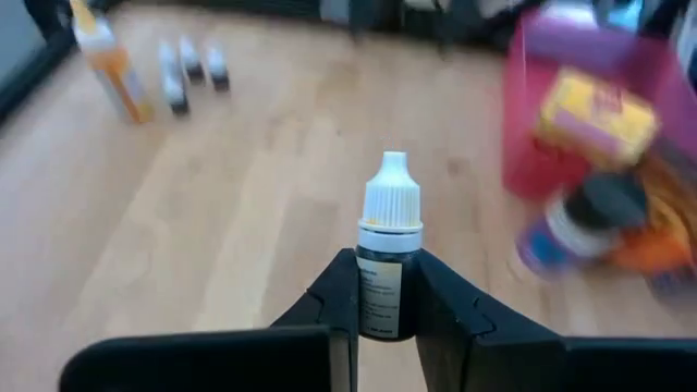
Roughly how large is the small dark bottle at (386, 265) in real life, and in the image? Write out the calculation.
True size ~ 4.9 cm
Edge pixels: (382, 340), (394, 152)
Size in the image = sqrt((394 - 382)**2 + (340 - 152)**2) = 188 px
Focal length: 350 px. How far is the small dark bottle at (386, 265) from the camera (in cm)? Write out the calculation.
Distance = focal length * true size / size in the image = 350 * 4.9 / 188 = 9.1 cm
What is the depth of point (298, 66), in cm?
44.6
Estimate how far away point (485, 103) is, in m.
0.44
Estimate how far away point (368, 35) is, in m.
0.50
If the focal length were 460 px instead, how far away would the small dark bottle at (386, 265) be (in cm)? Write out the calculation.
Distance = focal length * true size / size in the image = 460 * 4.9 / 188 = 12.0 cm
